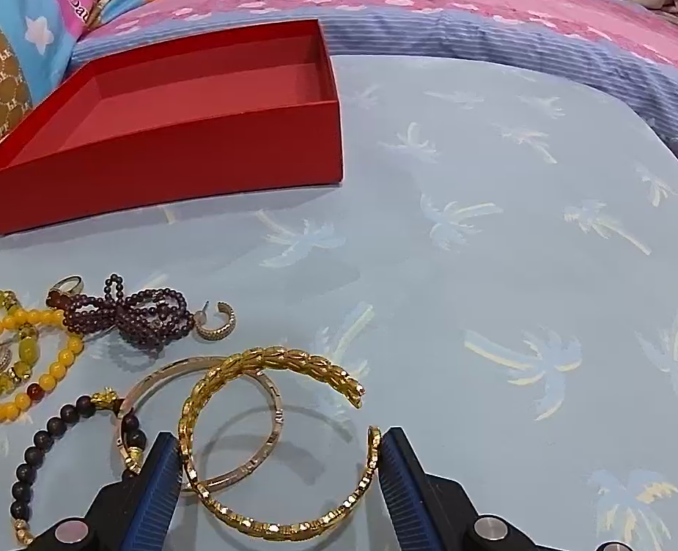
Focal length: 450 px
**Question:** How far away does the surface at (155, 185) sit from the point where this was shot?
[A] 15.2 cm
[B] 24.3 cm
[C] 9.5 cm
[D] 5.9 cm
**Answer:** B

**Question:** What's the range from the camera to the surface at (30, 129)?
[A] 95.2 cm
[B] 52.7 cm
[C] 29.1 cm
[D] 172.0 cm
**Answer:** C

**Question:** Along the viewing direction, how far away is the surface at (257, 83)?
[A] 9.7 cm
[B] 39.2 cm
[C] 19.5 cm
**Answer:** B

